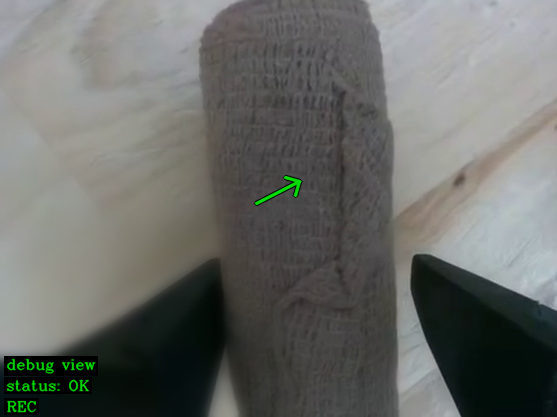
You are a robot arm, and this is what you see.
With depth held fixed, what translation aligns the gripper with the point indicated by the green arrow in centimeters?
The offset is 0.7 cm to the left and 3.0 cm up.
